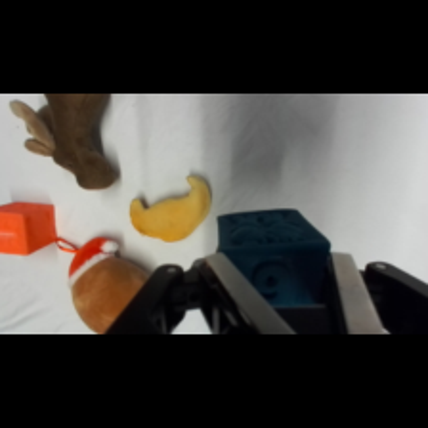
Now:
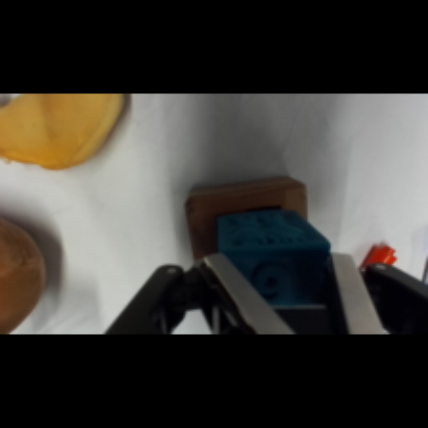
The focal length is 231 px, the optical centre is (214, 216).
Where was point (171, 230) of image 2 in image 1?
hidden
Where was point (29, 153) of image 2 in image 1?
[158, 234]
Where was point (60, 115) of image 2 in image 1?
[177, 216]
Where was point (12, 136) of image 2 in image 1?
[150, 225]
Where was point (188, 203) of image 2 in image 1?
hidden
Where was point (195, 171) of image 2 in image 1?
hidden
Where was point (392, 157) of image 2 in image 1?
[368, 238]
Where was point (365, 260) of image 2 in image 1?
hidden
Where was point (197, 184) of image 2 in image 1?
hidden
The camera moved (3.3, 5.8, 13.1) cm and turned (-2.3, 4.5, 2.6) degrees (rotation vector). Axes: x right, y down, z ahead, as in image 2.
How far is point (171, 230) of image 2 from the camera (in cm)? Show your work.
In image 1: hidden, so can't triangulate
Depth by eye: about 20.5 cm
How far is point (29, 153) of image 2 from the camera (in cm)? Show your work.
In image 1: (158, 234)
Lens distortion: small
Without the rotation = (158, 234) rotated by (2.3, -4.5, -2.6) degrees = (139, 228)
Parallax in x = 139 - 29 = 110 px
Pixels from centre = 139 - 214 = -75 px
Depth = (focal length * move right - pixels from centre * move ahead) / parallax = (231 * 3.3 - (-75) * 13.1) / 110 = (762.3 - (-982.5)) / 110 = 1744.8 / 110 = 15.9 cm
